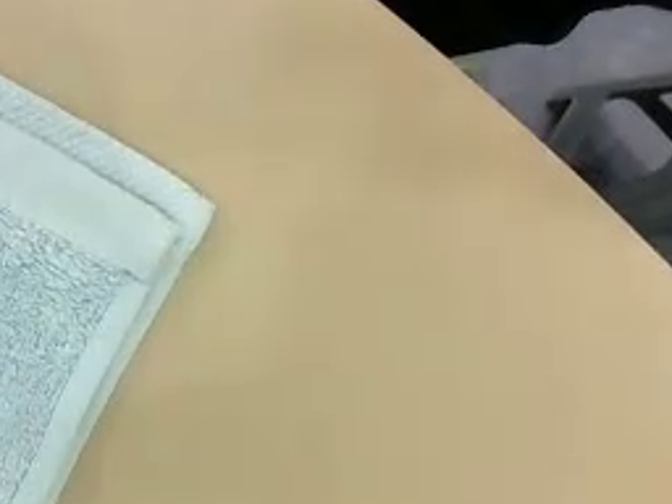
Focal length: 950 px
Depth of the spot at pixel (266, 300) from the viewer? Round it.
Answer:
26 cm.
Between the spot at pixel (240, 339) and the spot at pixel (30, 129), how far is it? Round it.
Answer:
8 cm.
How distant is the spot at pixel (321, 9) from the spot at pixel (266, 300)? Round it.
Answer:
9 cm.
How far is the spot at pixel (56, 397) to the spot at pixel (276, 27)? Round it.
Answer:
12 cm.
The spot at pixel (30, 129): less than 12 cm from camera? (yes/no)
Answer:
No.
